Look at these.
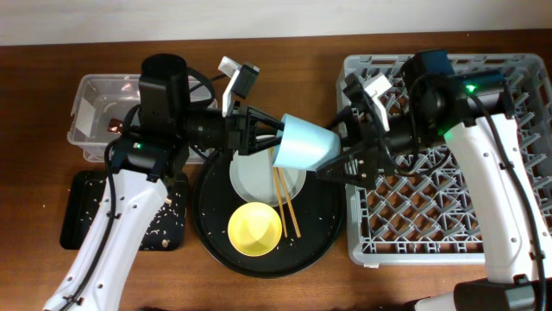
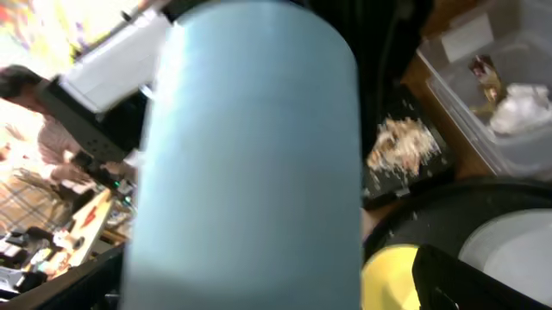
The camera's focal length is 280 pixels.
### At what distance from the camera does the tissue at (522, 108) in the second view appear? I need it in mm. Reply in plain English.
The tissue at (522, 108) in the second view sits 415 millimetres from the camera.

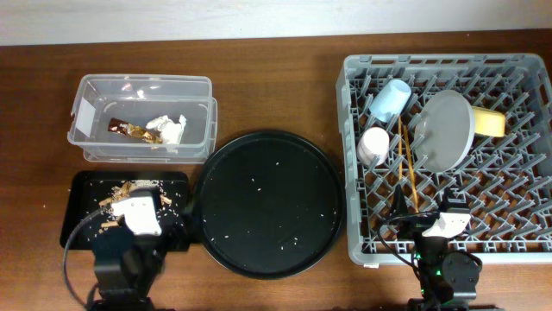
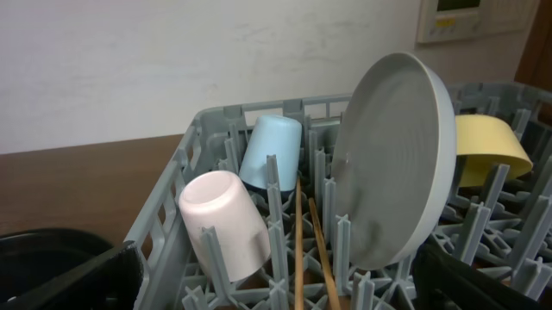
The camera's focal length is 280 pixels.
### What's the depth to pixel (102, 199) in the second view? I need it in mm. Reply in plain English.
The distance from the camera to pixel (102, 199) in the second view is 1623 millimetres.

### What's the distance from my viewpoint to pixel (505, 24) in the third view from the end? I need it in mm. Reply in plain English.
The depth of pixel (505, 24) in the third view from the end is 530 millimetres.

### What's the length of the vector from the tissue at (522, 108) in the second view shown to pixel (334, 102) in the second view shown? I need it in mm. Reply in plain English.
Taking depth into account, the tissue at (522, 108) in the second view shown and pixel (334, 102) in the second view shown are 493 millimetres apart.

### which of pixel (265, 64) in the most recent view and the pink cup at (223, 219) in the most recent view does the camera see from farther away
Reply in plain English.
Out of pixel (265, 64) in the most recent view and the pink cup at (223, 219) in the most recent view, the one further from the camera is pixel (265, 64) in the most recent view.

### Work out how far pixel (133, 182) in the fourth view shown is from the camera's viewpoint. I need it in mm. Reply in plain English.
The depth of pixel (133, 182) in the fourth view shown is 470 millimetres.

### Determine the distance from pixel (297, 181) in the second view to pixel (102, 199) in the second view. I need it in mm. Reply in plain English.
distance from pixel (297, 181) in the second view to pixel (102, 199) in the second view is roughly 1874 millimetres

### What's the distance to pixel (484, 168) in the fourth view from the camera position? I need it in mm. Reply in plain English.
The range from the camera to pixel (484, 168) in the fourth view is 337 millimetres.

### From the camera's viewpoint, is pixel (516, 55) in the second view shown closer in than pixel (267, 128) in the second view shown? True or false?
False.

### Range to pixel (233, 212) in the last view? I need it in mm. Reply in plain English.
Pixel (233, 212) in the last view sits 238 millimetres from the camera.

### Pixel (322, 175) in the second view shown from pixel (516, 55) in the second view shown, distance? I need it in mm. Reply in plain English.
Going straight from pixel (322, 175) in the second view shown to pixel (516, 55) in the second view shown covers 669 millimetres.

